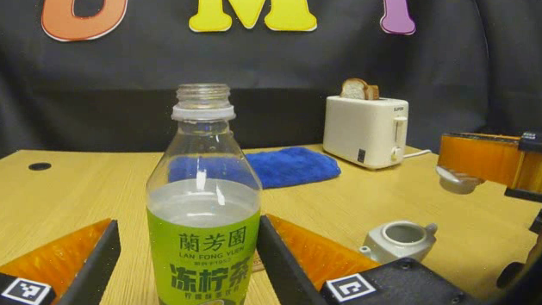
the surface at (269, 132) vs the wooden table at (46, 208) depth delta: 40.5cm
larger camera distance the surface at (208, 147) or the surface at (66, 71): the surface at (66, 71)
depth at the surface at (236, 276): 13.5cm
